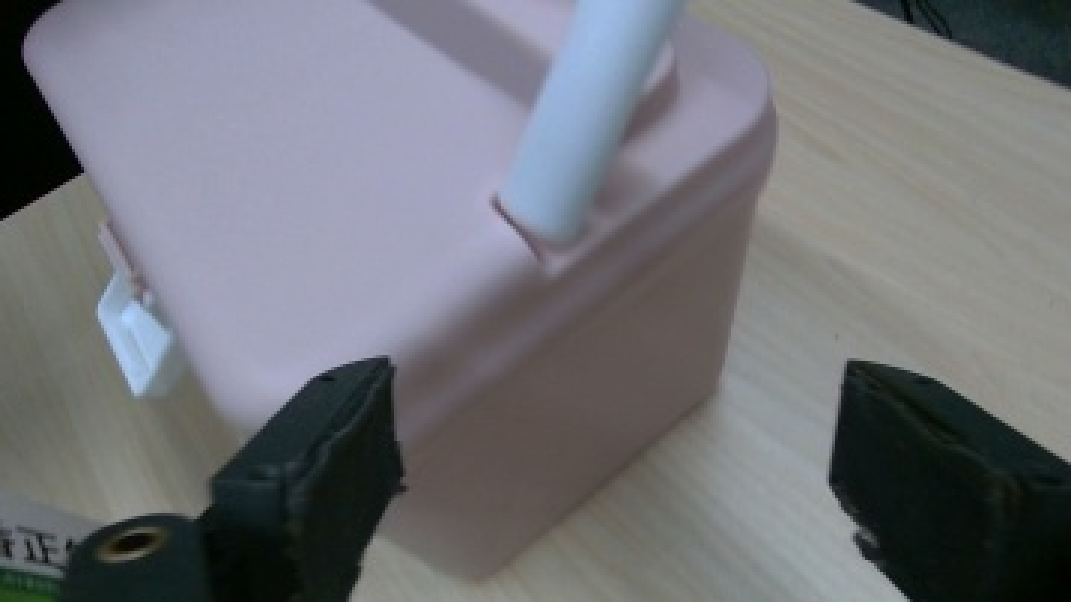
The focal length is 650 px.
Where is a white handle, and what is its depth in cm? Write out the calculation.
Position in the image: (583, 141)
Opposite edges: (544, 90), (625, 127)
Span in the image = sqrt((625 - 544)^2 + (127 - 90)^2) = 89 px
Real span ≈ 1.8 cm
Depth = focal length * real span / span in the image = 650 * 1.8 / 89 = 13.1 cm
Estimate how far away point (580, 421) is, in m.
0.206
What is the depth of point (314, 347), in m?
0.129
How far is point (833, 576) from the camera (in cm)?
23.1
